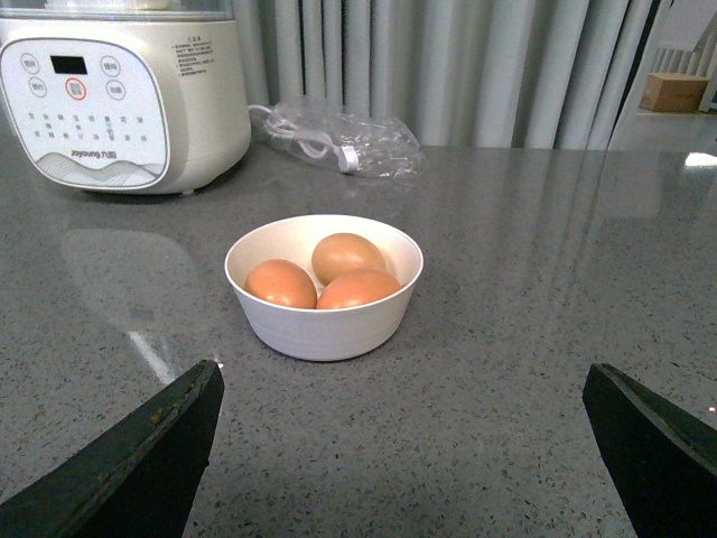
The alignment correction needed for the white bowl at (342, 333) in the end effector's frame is 0.017 m to the left and 0.073 m down.
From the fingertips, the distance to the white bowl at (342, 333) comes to 0.134 m.
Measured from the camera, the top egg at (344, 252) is 0.285 m away.
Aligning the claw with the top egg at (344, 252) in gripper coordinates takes 0.018 m to the left and 0.061 m down.
